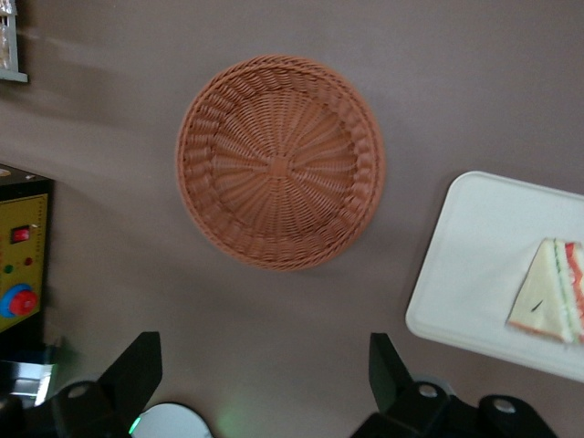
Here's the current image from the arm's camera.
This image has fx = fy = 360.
1. In 3D, how far are the fingertips from the basket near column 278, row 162? (in mm) Leave out the unit.
387
